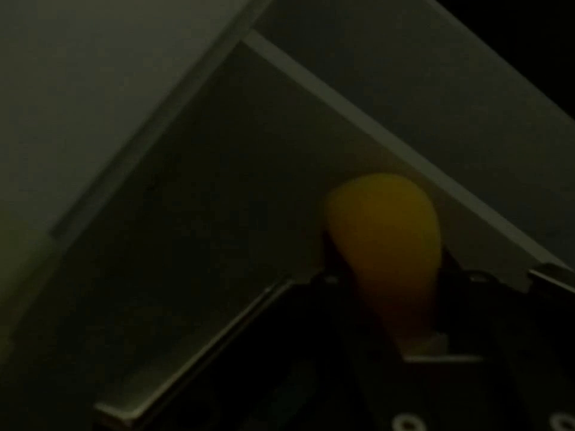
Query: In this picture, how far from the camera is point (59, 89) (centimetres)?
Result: 11.1
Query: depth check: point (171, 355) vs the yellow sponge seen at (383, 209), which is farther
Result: yellow sponge seen at (383, 209)
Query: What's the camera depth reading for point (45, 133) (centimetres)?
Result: 10.5
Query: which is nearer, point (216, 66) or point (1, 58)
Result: point (1, 58)
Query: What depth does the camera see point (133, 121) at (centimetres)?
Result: 11.9
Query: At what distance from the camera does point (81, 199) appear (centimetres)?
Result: 10.6
